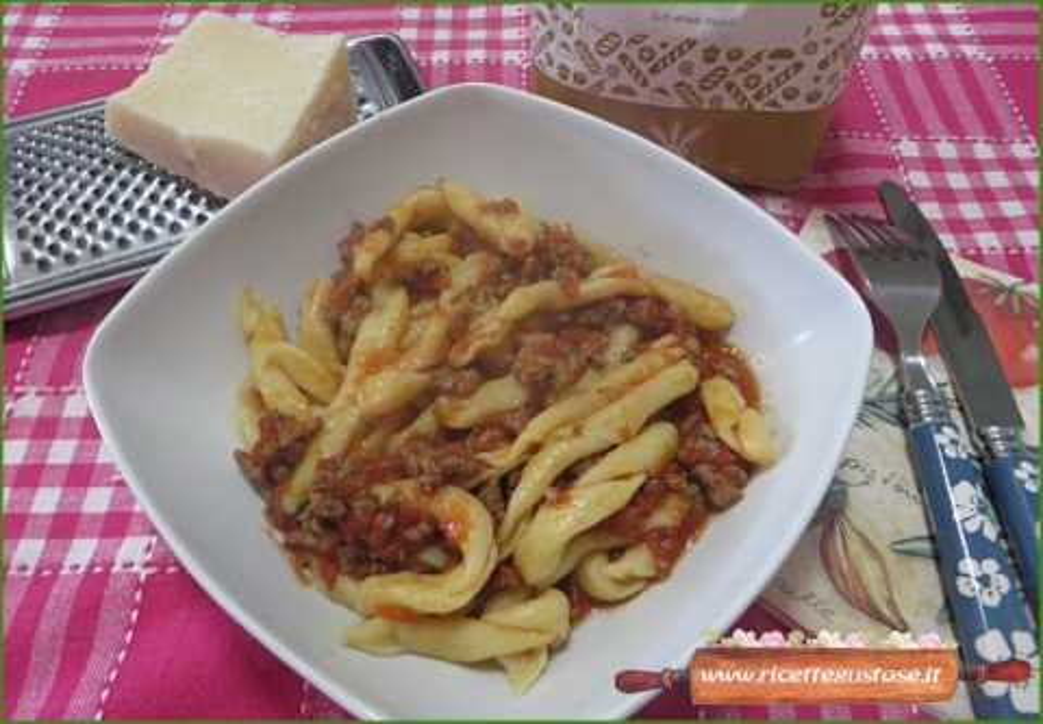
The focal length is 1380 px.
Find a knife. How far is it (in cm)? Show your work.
Pixel: (978, 394)
Edges: (887, 181), (1035, 607)
Size in the image = √((1035 − 887)² + (607 − 181)²) = 451 px
Real size ≈ 14.9 cm
Depth = focal length × real size / size in the image = 1380 × 14.9 / 451 = 45.6 cm
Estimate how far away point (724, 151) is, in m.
0.520
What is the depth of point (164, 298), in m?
0.419
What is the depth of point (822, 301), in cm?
42.0
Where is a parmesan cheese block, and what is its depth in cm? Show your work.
Pixel: (233, 103)
Edges: (109, 129), (350, 77)
Size in the image = √((350 − 109)² + (129 − 77)²) = 247 px
Real size ≈ 9.2 cm
Depth = focal length × real size / size in the image = 1380 × 9.2 / 247 = 51.4 cm
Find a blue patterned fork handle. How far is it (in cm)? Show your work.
Pixel: (972, 559)
Edges: (920, 390), (1020, 716)
Size in the image = √((1020 − 920)² + (716 − 390)²) = 341 px
Real size ≈ 10.2 cm
Depth = focal length × real size / size in the image = 1380 × 10.2 / 341 = 41.3 cm
